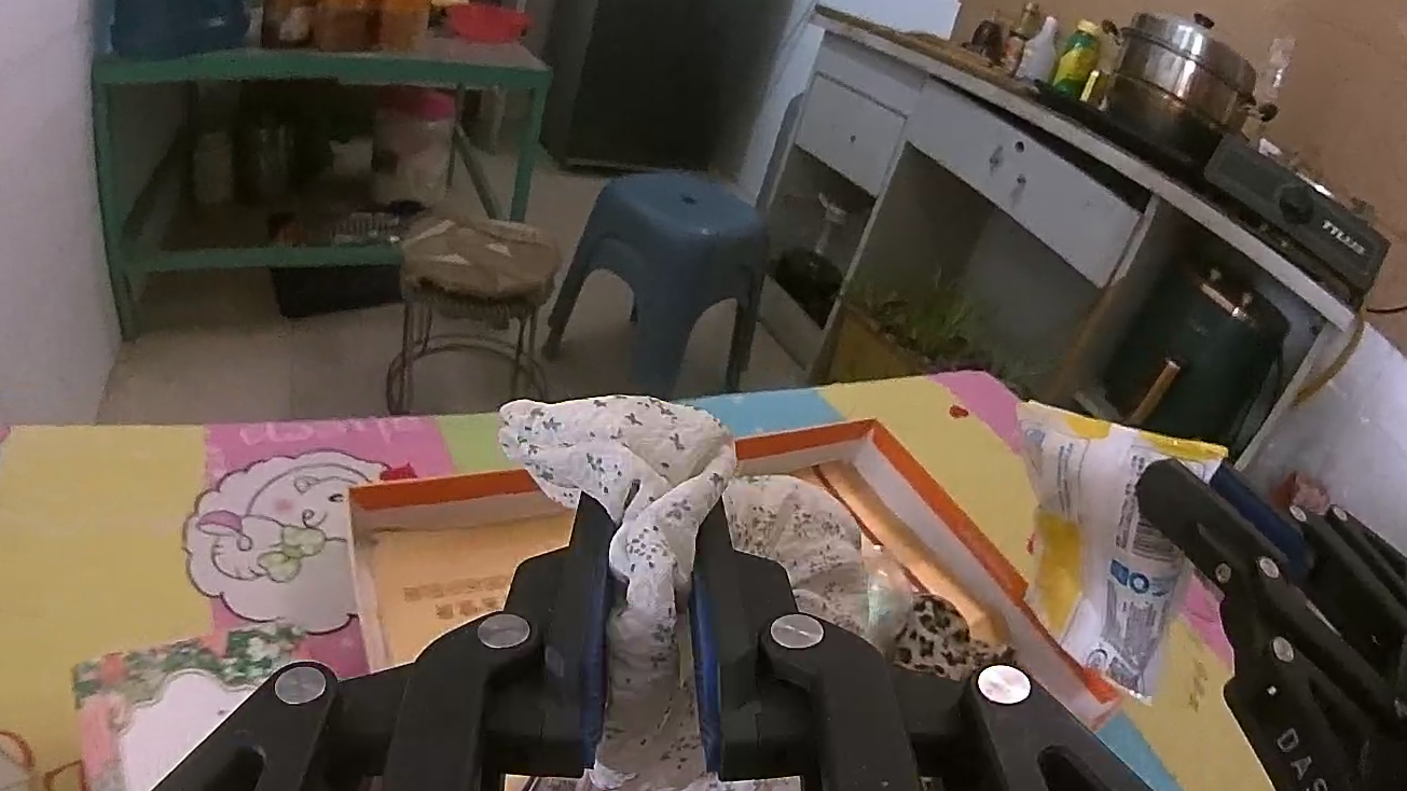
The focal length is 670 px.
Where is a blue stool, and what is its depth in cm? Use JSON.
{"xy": [689, 245], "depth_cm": 104.3}
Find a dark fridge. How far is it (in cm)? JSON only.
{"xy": [659, 36], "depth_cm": 207.0}
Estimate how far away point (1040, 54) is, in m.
1.295
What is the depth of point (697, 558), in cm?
9.6
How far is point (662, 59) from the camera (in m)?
2.133
